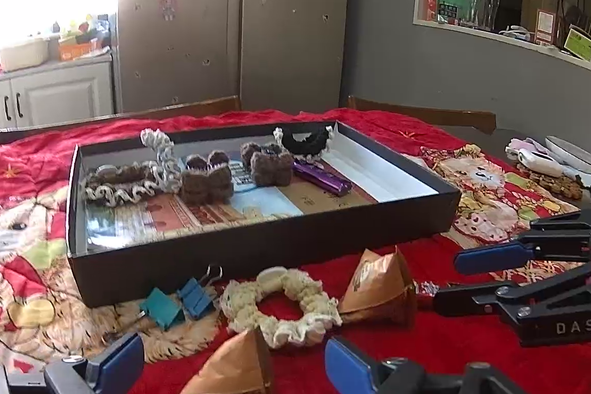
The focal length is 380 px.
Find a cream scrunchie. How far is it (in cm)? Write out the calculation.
Location: (238, 302)
Edges: (228, 324), (328, 296)
Size in pixels = sqrt((328 - 228)^2 + (324 - 296)^2) = 104 px
Physical size: about 6.3 cm
Distance = focal length * physical size / size in pixels = 380 * 6.3 / 104 = 23.0 cm
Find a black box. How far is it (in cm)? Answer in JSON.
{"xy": [416, 204], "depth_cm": 28.2}
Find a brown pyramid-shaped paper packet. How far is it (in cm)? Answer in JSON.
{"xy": [230, 393], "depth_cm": 14.9}
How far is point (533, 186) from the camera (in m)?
0.423
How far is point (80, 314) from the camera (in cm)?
22.0
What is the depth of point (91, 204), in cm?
32.5
